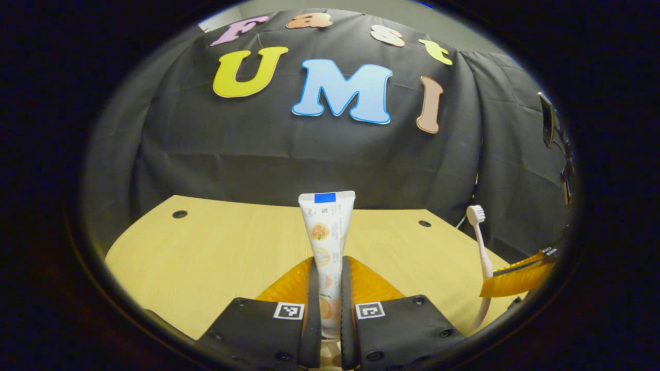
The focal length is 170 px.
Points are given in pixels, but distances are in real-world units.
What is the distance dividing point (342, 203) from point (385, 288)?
0.07 meters

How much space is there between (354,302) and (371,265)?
29.9 cm

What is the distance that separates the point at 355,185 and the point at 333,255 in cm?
49.0

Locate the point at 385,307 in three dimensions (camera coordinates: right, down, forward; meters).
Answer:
(0.027, 0.065, 0.056)

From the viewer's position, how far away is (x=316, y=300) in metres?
0.07

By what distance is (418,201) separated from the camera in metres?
0.63

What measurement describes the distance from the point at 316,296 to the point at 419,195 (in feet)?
2.20

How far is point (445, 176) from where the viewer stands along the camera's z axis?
0.60m

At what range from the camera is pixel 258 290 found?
0.679 ft

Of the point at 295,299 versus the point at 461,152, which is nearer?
the point at 295,299

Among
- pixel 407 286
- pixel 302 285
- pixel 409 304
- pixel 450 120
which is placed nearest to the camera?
pixel 409 304

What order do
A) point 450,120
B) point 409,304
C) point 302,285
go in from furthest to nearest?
point 450,120
point 302,285
point 409,304

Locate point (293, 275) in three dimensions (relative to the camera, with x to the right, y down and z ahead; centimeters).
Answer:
(-2.4, 6.6, 9.6)

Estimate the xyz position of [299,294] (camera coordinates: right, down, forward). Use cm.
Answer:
(-1.7, 6.9, 7.6)

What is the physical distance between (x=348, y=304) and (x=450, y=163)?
0.75 meters

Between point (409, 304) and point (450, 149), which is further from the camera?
point (450, 149)

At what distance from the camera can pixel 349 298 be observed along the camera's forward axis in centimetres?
7.4

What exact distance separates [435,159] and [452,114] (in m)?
0.26

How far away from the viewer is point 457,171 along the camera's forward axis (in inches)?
23.24

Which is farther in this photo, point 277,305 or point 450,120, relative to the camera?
point 450,120

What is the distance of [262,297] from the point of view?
6.9cm

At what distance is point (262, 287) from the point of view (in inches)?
8.57

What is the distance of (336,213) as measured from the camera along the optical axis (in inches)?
3.84
